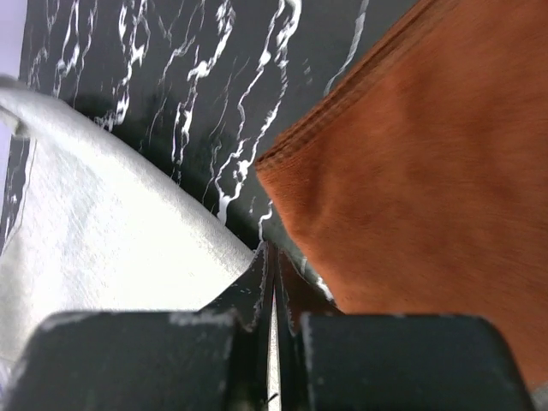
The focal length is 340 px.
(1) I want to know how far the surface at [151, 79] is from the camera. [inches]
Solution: 10.7 in
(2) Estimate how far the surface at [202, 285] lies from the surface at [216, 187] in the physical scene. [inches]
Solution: 2.9 in
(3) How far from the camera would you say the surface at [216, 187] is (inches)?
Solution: 9.3 in
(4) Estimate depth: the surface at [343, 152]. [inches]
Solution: 6.1 in
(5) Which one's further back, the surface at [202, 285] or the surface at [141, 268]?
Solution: the surface at [141, 268]
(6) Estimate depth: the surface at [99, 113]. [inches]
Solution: 12.6 in
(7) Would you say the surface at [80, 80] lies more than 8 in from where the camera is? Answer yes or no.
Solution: yes
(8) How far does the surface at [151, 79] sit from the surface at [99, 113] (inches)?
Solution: 3.4 in
